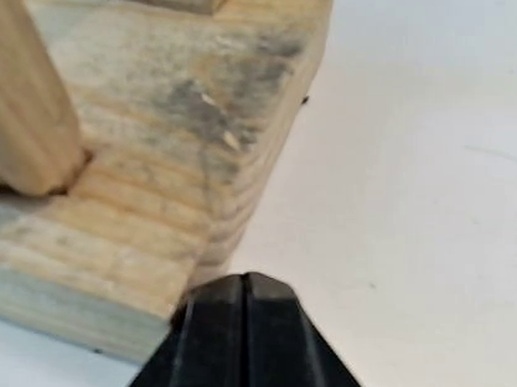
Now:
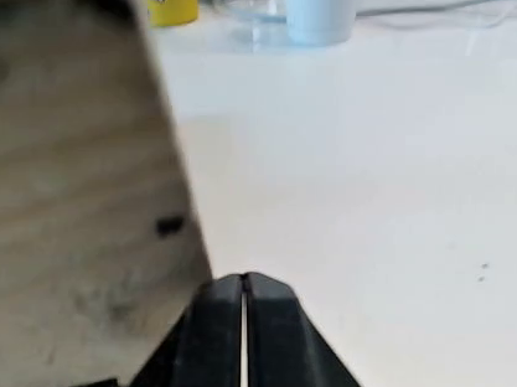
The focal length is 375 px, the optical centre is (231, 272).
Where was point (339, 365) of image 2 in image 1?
on the gripper
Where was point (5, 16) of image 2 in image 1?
moved
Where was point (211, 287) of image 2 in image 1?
on the gripper
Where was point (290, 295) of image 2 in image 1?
on the gripper
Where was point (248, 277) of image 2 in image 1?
on the gripper
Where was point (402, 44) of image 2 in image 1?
out of view
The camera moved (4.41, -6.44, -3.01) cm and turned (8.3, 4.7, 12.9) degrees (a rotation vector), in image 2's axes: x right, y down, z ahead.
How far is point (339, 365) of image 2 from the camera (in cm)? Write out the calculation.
In image 1: it moves with the camera, so can't triangulate
Estimated depth: about 6.7 cm
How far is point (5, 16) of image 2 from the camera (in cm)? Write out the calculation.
In image 1: it moved, so can't triangulate
Estimated depth: about 5.0 cm
